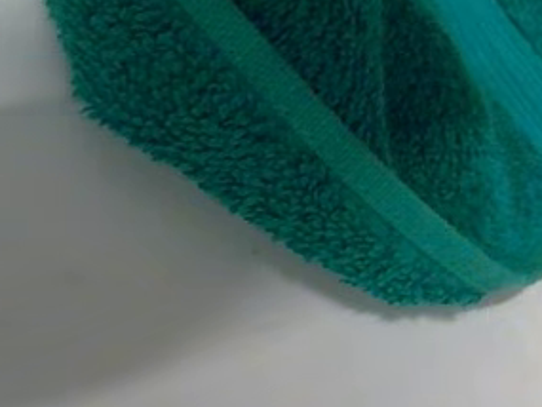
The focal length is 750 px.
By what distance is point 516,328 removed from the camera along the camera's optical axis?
181mm

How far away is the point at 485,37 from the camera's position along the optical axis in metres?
0.221

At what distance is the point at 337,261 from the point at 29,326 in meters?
0.060

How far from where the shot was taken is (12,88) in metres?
0.138

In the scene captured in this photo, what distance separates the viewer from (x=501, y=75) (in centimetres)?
21.7

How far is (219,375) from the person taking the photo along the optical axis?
0.442 ft

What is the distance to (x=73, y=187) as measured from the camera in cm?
13.6

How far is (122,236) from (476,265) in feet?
0.239

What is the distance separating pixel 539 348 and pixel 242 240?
0.083m

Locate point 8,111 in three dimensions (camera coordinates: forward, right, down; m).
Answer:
(0.136, -0.047, -0.017)

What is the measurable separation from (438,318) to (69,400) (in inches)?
3.32

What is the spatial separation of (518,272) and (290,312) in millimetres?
62

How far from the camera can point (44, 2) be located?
15.0 cm

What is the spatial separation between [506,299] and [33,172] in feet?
0.378

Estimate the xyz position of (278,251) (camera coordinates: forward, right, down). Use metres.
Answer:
(0.152, 0.002, 0.009)

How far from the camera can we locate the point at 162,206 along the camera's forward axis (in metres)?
0.143

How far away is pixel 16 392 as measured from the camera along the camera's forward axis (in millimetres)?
116

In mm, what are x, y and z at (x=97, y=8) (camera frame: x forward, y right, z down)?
(137, -32, -36)
